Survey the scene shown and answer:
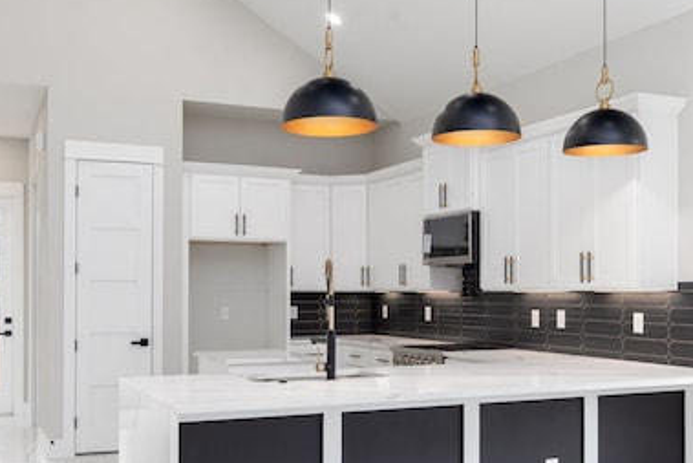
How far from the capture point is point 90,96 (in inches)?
259

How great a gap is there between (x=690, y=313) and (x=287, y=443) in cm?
243

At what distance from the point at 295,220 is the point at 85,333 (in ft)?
6.74

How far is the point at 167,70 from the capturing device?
684 centimetres

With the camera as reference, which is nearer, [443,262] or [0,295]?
[443,262]

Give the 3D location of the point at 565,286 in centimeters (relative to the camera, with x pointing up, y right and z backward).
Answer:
(-33, 133, -503)

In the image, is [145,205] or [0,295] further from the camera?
[0,295]

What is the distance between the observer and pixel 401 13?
615 cm

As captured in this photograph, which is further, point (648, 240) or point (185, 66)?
point (185, 66)

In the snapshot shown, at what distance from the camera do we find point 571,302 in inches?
217

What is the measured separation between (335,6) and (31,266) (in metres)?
3.80

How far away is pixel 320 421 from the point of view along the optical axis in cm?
361

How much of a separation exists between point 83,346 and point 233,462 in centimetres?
345

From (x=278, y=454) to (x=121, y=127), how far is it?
3.89m

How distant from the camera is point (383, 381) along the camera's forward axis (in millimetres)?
3734

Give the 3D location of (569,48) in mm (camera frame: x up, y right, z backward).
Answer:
(1192, 1461, -5528)

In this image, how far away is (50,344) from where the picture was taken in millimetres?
6434

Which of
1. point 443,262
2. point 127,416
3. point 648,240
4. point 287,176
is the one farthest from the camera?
point 287,176

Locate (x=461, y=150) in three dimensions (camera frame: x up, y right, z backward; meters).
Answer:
(0.57, 0.82, -5.95)

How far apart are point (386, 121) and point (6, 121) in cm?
346

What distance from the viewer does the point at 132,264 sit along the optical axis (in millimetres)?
6664

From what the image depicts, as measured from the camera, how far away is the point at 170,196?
680cm

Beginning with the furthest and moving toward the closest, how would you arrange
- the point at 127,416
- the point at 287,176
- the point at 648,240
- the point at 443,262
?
the point at 287,176 > the point at 443,262 > the point at 648,240 > the point at 127,416
